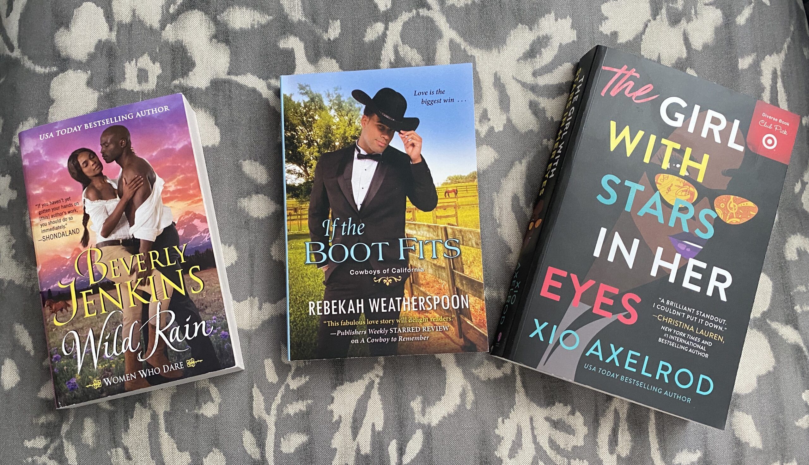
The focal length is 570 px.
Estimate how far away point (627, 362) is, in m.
0.35
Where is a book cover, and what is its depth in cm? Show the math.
Position in the image: (649, 237)
Edges: (614, 392), (682, 72)
Size in the image = √((682 − 614)² + (392 − 72)²) = 327 px
True size ≈ 20.8 cm
Distance = focal length × true size ÷ size in the image = 570 × 20.8 ÷ 327 = 36.3 cm
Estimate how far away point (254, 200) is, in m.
0.38
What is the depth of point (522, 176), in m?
0.38
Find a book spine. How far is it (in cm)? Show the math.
Position in the image: (543, 209)
Edges: (499, 355), (591, 49)
Size in the image = √((591 − 499)² + (355 − 49)²) = 320 px
True size ≈ 20.6 cm
Distance = focal length × true size ÷ size in the image = 570 × 20.6 ÷ 320 = 36.7 cm
